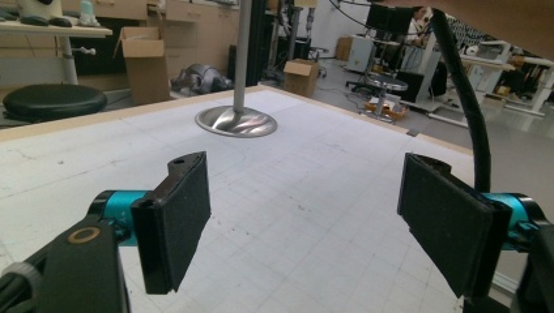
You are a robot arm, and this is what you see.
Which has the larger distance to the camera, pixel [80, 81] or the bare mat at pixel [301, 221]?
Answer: pixel [80, 81]
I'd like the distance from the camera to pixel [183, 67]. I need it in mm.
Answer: 2933 mm
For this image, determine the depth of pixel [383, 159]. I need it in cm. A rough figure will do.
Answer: 46 cm
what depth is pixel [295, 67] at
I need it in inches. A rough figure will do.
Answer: 115 in
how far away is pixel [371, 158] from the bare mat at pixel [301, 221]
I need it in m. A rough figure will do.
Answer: 0.22 m
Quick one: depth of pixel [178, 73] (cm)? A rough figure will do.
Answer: 292 cm
